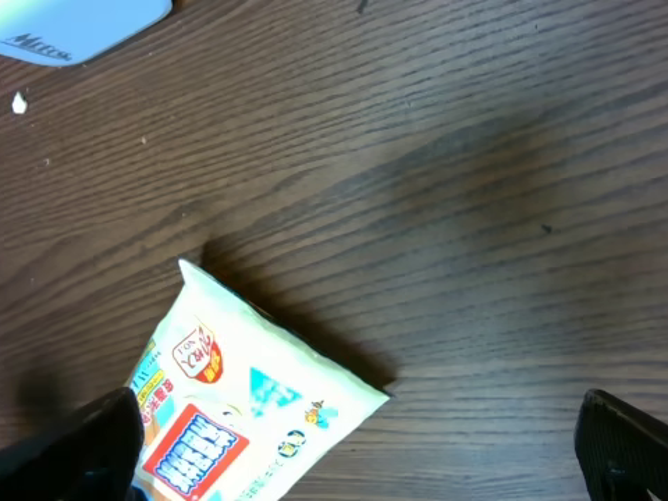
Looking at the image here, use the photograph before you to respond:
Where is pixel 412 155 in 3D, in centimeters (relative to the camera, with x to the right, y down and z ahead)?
(3.8, -4.6, 21.8)

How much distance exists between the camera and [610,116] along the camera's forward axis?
18.6 centimetres

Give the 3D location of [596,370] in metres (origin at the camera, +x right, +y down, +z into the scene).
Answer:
(0.131, 0.060, 0.218)

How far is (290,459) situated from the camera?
268 mm

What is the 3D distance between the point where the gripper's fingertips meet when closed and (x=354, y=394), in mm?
157

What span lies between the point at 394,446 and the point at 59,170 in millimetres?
269

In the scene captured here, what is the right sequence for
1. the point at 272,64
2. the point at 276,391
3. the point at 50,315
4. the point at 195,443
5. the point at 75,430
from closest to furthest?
the point at 75,430 < the point at 272,64 < the point at 276,391 < the point at 195,443 < the point at 50,315

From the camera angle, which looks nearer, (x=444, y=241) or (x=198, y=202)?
(x=444, y=241)

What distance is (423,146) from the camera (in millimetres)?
215

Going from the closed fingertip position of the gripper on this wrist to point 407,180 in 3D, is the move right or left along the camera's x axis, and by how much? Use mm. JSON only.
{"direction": "right", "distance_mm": 32}

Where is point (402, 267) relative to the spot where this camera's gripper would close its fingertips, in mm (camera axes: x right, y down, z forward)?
(32, -25, 141)

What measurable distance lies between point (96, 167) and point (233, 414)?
0.556ft

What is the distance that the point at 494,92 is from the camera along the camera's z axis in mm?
198

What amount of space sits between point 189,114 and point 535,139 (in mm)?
179

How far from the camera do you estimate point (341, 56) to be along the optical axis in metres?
0.216

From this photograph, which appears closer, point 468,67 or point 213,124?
point 468,67

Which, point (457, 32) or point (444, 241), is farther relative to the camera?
point (444, 241)

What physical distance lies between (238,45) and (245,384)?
181 mm

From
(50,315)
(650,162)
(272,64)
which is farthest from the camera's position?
(50,315)

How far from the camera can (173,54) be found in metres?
0.244

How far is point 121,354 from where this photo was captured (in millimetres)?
319

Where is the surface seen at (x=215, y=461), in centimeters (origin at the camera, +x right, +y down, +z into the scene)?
(-7.3, 12.9, 28.0)

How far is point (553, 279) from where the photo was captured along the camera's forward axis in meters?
0.212

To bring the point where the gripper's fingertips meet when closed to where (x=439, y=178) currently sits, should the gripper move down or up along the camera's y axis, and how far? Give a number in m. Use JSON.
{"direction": "up", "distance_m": 0.069}

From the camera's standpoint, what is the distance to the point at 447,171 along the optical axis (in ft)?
0.704

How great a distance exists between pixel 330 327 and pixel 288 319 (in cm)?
2.6

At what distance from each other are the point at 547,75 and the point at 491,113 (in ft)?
0.089
